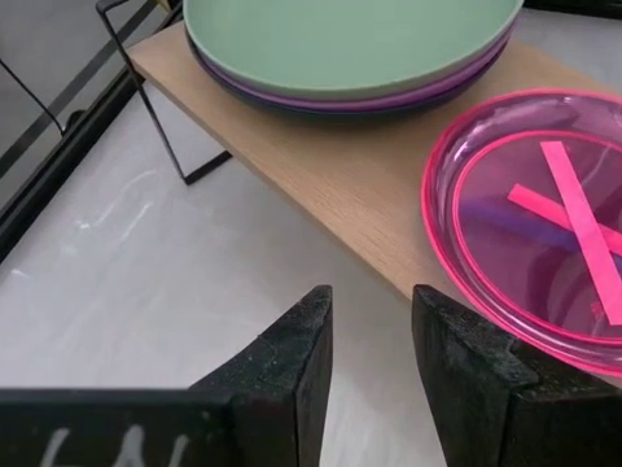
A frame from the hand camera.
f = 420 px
> Which one is farther, camera-wise: the surface at (241, 170) or the surface at (277, 359)?
surface at (241, 170)
> Please tell me the depth of the purple plate near (347, 104) as seen from the camera. I need it in inches.
8.2
> What's the camera depth reading for the surface at (258, 86)? I need it in inches.
8.5
> Let me know the depth of the surface at (176, 43). I need it in inches.
11.9
> The surface at (508, 278) — depth? I need it in inches.
7.3
> From the camera's point of view, is the surface at (404, 156) more than 5 inches away?
yes
